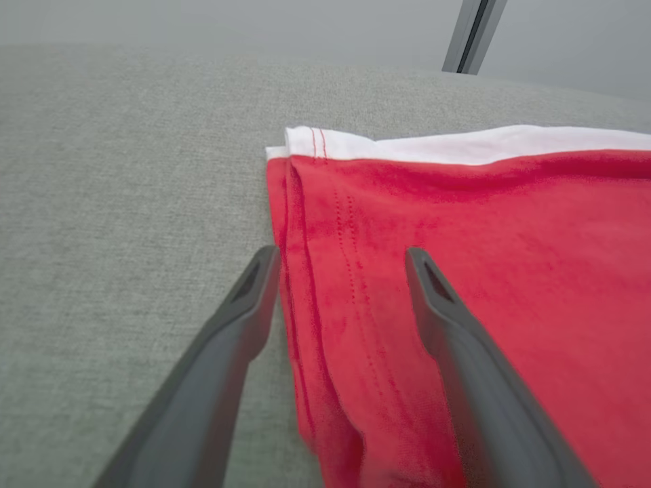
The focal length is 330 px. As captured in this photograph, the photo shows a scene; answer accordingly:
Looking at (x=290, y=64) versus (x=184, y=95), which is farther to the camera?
(x=290, y=64)

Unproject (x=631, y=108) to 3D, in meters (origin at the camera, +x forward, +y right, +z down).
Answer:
(0.243, 0.254, -0.113)

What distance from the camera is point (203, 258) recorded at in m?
0.131

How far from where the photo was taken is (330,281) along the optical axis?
119 millimetres

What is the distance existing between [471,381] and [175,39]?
25.74 inches

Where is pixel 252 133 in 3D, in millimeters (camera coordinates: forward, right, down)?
(189, -41, -63)

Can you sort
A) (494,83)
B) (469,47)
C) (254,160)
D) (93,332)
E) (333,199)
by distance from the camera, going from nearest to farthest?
(93,332)
(333,199)
(254,160)
(494,83)
(469,47)

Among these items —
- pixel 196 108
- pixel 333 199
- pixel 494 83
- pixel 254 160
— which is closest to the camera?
pixel 333 199

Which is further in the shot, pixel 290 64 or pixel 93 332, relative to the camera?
pixel 290 64

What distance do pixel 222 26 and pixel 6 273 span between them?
0.533m

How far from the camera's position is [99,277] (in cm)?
12.4

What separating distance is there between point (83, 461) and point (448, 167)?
16.3cm

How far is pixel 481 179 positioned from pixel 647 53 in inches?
26.80

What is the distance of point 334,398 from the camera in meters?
0.097

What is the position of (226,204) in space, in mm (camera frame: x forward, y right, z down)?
(150, -43, -18)

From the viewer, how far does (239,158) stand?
0.172m

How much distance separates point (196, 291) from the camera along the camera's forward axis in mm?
122

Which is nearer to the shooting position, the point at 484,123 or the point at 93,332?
the point at 93,332

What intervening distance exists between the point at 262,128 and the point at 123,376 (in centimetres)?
14.2

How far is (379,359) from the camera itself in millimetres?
103

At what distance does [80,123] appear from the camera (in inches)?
7.44

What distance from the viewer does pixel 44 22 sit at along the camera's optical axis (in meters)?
0.524

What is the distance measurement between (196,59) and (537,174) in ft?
0.831
